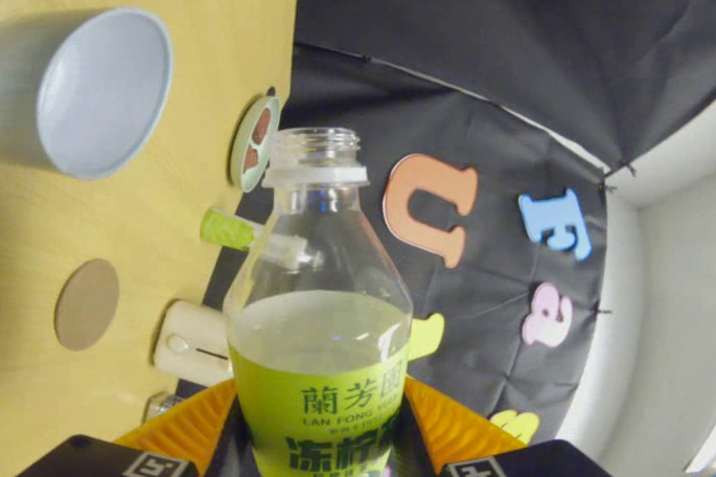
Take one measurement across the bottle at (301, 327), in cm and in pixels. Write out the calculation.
Physical size ≈ 5.7 cm
Edges: (228, 336), (411, 315)
Apparent size = √((411 - 228)² + (336 - 315)²) = 184 px
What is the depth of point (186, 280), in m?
0.568
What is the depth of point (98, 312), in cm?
28.9
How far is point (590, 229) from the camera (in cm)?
104.6
